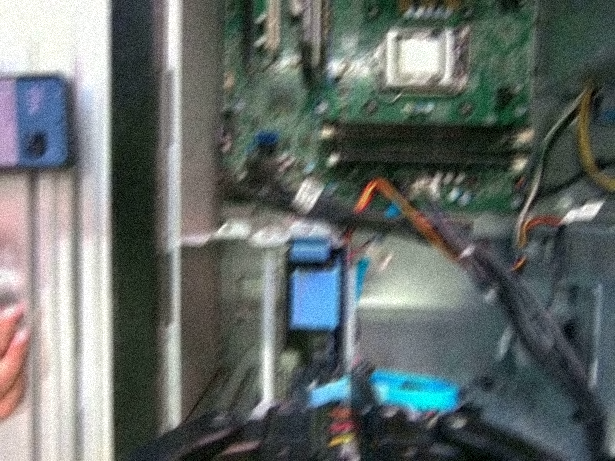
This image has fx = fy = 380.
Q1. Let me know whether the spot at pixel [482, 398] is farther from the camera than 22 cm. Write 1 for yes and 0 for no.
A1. 1

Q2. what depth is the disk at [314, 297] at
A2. about 17 cm

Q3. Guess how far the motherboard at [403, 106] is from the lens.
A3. about 30 cm

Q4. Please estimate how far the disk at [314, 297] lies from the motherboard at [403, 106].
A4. about 20 cm

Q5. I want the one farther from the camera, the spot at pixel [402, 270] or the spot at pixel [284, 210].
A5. the spot at pixel [402, 270]

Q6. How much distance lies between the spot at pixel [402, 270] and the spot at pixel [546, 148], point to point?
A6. about 15 cm

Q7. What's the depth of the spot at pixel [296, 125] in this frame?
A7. about 31 cm

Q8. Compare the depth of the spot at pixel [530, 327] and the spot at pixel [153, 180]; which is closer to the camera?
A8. the spot at pixel [153, 180]

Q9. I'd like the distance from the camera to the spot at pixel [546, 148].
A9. about 30 cm

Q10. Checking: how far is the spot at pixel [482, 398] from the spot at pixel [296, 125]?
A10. about 26 cm

